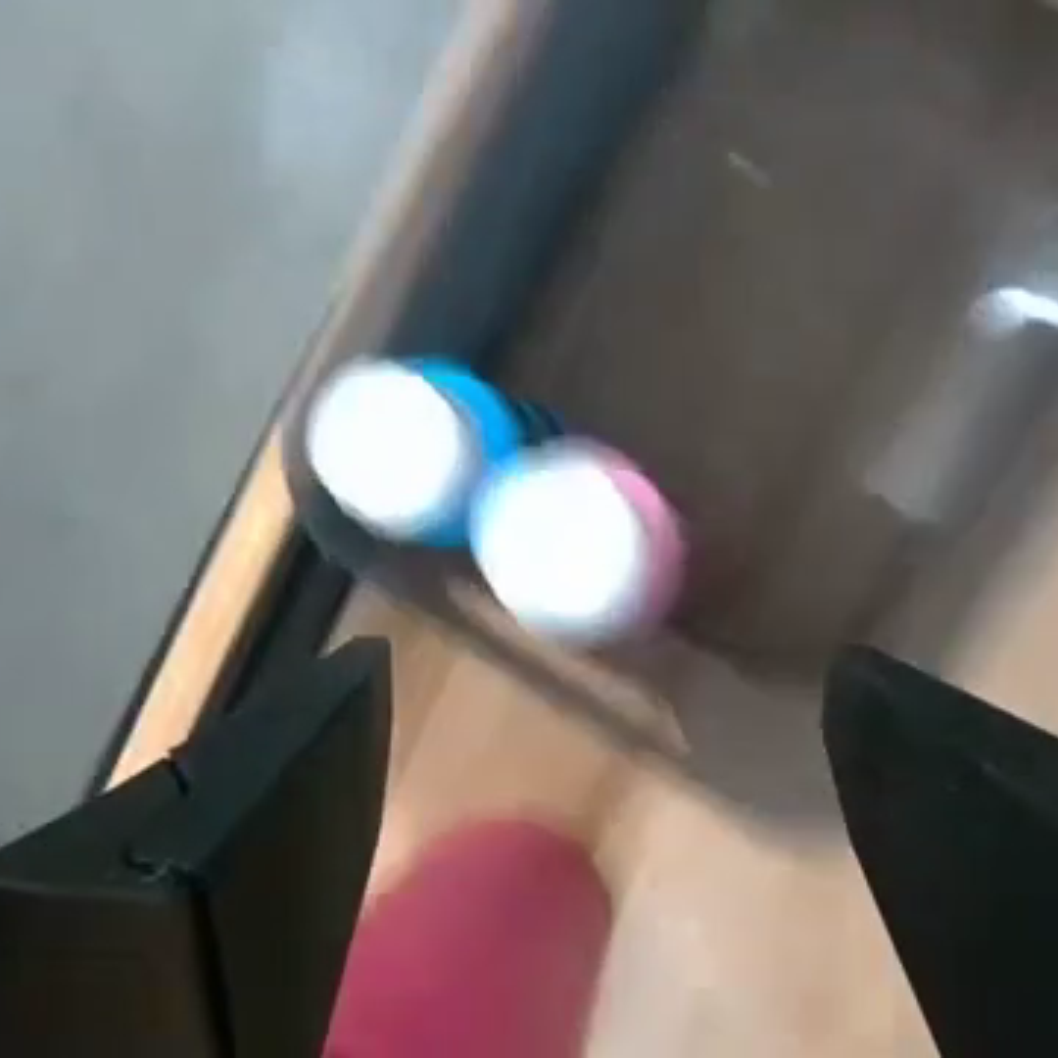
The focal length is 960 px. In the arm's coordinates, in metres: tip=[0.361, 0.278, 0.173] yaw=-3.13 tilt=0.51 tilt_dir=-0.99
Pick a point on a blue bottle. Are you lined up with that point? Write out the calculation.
Blue bottle: pixel (415, 451)
Spot straight below the gripper: (727, 653)
Gap right in the image: about -0.041 m
Gap up in the image: about 0.037 m
Image right, in the arm's axes = (cos(yaw), sin(yaw)) = (cos(-3.13), sin(-3.13)) = (-1.000, -0.012)
Image up, in the arm's axes = (-sin(yaw), cos(yaw)) = (0.012, -1.000)
Move = gap right * image right + gap up * image up = -0.041 * (-1.000, -0.012) + 0.037 * (0.012, -1.000) = (0.041, -0.037) m
Goal = tip + move = (0.361, 0.278) + (0.041, -0.037) = (0.402, 0.241) m
Length of the move = sqrt(0.041^2 + (-0.037)^2) = 0.055 m
Lined up (within 0.02 m)? 0.055 >= 0.02, so no
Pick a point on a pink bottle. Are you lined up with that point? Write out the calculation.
Pink bottle: pixel (574, 536)
Spot straight below the gripper: (727, 653)
Gap right in the image: about -0.014 m
Gap up in the image: about 0.022 m
Image right, in the arm's axes = (cos(yaw), sin(yaw)) = (cos(-3.13), sin(-3.13)) = (-1.000, -0.012)
Image up, in the arm's axes = (-sin(yaw), cos(yaw)) = (0.012, -1.000)
Move = gap right * image right + gap up * image up = -0.014 * (-1.000, -0.012) + 0.022 * (0.012, -1.000) = (0.014, -0.022) m
Goal = tip + move = (0.361, 0.278) + (0.014, -0.022) = (0.375, 0.256) m
Length of the move = sqrt(0.014^2 + (-0.022)^2) = 0.026 m
Lined up (within 0.02 m)? 0.026 >= 0.02, so no
